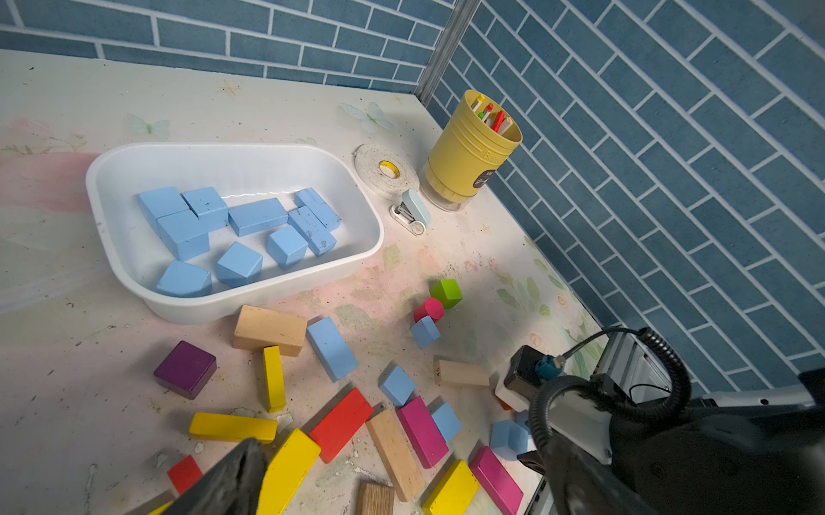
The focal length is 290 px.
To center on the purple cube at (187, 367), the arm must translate left.
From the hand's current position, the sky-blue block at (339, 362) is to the left.
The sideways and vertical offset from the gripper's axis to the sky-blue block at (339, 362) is 6.5 cm left and 12.0 cm down.
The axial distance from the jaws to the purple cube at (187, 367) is 10.9 cm.
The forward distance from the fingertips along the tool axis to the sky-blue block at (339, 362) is 16.5 cm.
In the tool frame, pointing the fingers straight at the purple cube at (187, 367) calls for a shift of 16.8 cm left and 7.3 cm down.
